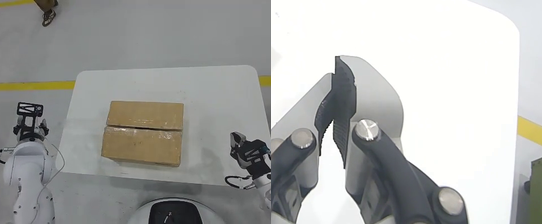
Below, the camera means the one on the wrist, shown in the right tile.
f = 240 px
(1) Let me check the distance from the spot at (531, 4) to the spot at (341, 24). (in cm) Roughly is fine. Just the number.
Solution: 187
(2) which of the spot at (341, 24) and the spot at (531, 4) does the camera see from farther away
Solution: spot at (531, 4)
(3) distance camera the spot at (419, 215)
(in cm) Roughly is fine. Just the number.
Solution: 7
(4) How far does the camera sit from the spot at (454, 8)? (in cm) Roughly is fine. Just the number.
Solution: 48
